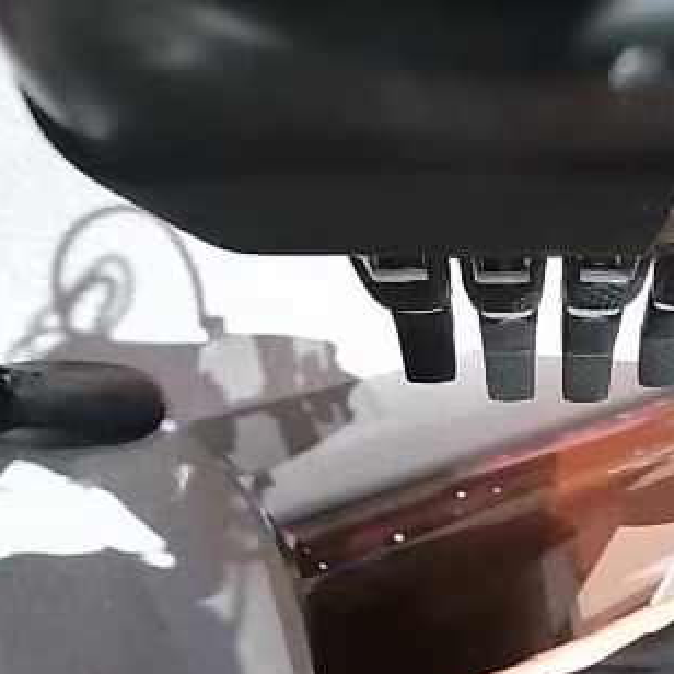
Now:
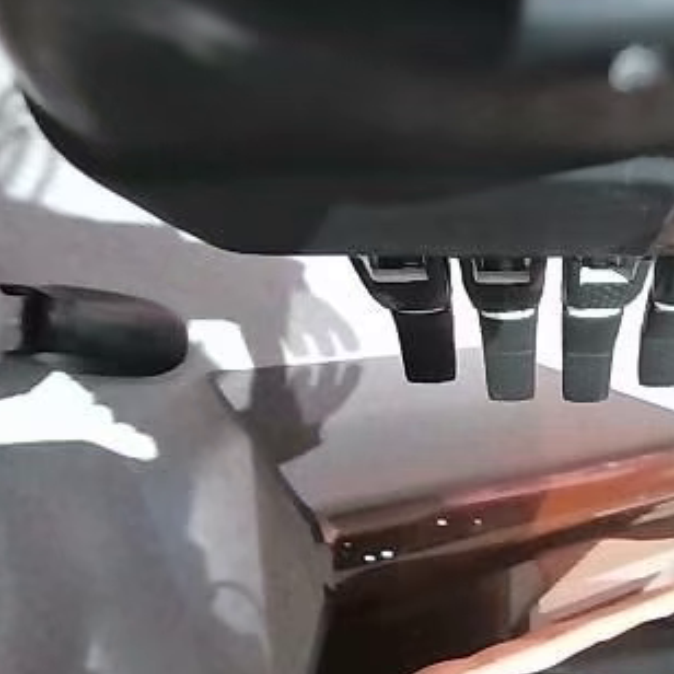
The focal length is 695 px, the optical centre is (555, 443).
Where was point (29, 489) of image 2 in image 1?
[26, 568]
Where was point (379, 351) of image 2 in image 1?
[365, 373]
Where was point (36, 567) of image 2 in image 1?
[45, 648]
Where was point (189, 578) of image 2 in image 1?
[206, 636]
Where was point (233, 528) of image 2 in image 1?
[243, 577]
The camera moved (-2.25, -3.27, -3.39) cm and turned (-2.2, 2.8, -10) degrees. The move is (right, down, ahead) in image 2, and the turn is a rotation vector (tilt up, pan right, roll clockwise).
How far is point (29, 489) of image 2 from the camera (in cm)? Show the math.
Match in image 1: (26, 568)
Lens distortion: small
Corrected for the turn = (26, 568) rotated by (2.2, -2.8, 10) degrees = (-40, 445)
Parallax in x = -40 - 29 = -69 px
Pixels from centre = -40 - 555 = -595 px
Depth = (focal length * move right - pixels from centre * move ahead) / parallax = (695 * (-2.25) - (-595) * (-3.39)) / (-69) = (-1563.75 - 2017.05) / (-69) = -3580.8 / (-69) = 51.9 cm
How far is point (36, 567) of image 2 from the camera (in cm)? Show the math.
Match in image 1: (45, 648)
Lens distortion: small
Corrected for the turn = (45, 648) rotated by (2.2, -2.8, 10) degrees = (-31, 530)
Parallax in x = -31 - 36 = -67 px
Pixels from centre = -31 - 555 = -586 px
Depth = (focal length * move right - pixels from centre * move ahead) / parallax = (695 * (-2.25) - (-586) * (-3.39)) / (-67) = (-1563.75 - 1986.54) / (-67) = -3550.29 / (-67) = 53.0 cm
